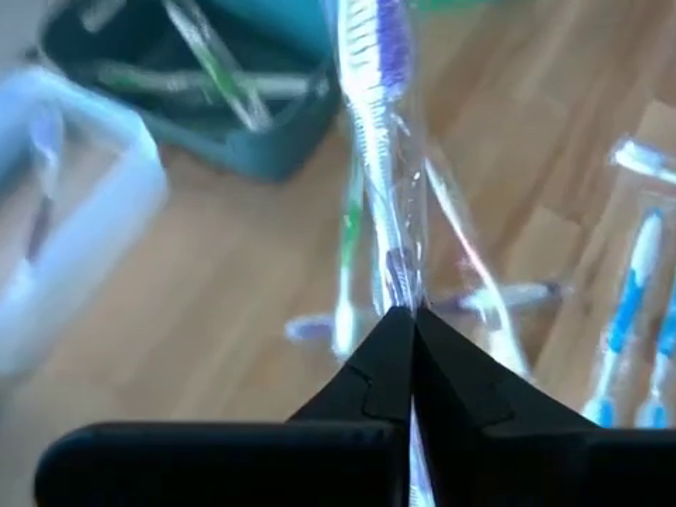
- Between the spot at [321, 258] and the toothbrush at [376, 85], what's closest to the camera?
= toothbrush at [376, 85]
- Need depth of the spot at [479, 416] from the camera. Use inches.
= 2.3
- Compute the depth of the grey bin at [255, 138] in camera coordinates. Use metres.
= 0.285
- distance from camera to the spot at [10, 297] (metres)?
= 0.262
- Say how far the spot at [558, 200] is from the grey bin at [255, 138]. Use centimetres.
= 22.3
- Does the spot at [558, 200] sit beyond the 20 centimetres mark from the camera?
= Yes
